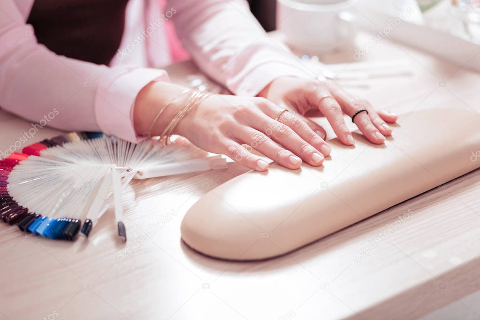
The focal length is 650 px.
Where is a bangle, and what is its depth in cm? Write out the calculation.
Pixel: (186, 108)
Edges: (162, 136), (201, 91)
Apparent span = sqrt((201 - 162)^2 + (136 - 91)^2) = 60 px
Actual span: about 5.6 cm
Depth = focal length * actual span / apparent span = 650 * 5.6 / 60 = 60.7 cm
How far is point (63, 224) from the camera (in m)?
0.50
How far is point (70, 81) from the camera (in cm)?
62.5
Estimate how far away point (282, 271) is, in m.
0.47
